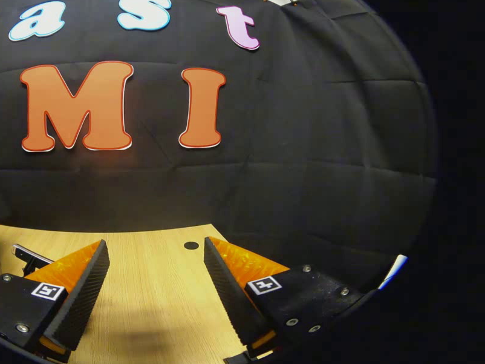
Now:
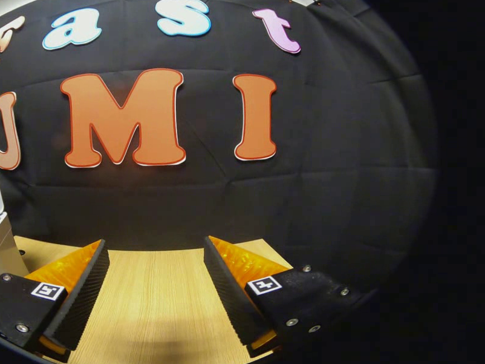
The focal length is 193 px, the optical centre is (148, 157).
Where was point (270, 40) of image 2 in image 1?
[227, 37]
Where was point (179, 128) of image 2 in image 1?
[127, 116]
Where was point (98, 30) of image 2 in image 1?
[61, 23]
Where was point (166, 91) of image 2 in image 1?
[116, 82]
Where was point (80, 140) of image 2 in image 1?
[35, 127]
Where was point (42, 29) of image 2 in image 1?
[10, 21]
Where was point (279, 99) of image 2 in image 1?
[227, 92]
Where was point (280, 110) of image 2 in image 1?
[227, 103]
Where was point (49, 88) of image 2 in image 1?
[10, 77]
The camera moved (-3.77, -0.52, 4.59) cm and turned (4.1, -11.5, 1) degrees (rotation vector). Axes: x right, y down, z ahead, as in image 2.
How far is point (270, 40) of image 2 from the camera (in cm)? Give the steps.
In image 1: (227, 37)
Lens distortion: too large to triangulate
Depth ≈ 45.5 cm
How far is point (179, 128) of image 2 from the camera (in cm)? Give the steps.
In image 1: (127, 116)
Lens distortion: too large to triangulate
Depth ≈ 49.7 cm
